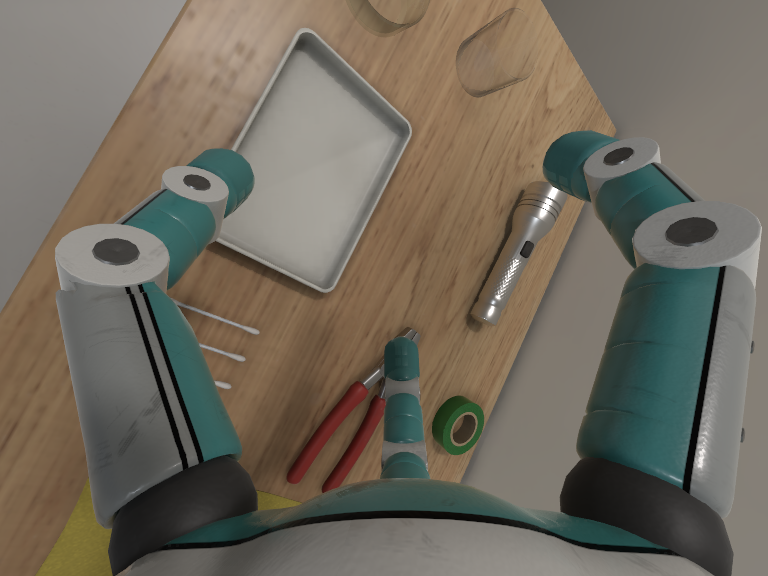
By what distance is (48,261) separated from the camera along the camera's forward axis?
19.6 centimetres

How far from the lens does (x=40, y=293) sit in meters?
0.197

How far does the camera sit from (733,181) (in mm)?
339

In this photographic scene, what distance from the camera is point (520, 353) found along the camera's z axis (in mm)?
437

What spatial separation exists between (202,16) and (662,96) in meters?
0.537

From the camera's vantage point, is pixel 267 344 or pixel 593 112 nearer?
pixel 267 344

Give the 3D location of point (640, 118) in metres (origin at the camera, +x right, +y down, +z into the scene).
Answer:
(0.345, -0.228, 0.450)

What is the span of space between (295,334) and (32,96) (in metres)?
0.300

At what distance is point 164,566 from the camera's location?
37 mm

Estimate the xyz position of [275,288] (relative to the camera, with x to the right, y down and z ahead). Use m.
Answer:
(-0.086, 0.000, 0.264)

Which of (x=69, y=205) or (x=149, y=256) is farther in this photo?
(x=69, y=205)

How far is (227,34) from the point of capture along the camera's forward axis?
0.727 ft

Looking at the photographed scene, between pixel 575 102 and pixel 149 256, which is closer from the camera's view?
pixel 149 256

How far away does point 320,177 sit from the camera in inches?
10.43

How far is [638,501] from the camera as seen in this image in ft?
0.141

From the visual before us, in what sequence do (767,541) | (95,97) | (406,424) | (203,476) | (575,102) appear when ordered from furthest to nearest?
(575,102) > (95,97) > (767,541) > (406,424) > (203,476)

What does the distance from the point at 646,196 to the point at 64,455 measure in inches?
12.78

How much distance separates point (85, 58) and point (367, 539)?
435mm

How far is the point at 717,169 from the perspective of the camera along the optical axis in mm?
355

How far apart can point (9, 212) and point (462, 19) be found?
436mm

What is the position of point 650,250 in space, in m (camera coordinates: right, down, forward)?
(0.051, -0.007, 0.064)

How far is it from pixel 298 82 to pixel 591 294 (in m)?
0.382

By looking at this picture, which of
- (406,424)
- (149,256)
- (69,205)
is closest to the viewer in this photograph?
(149,256)
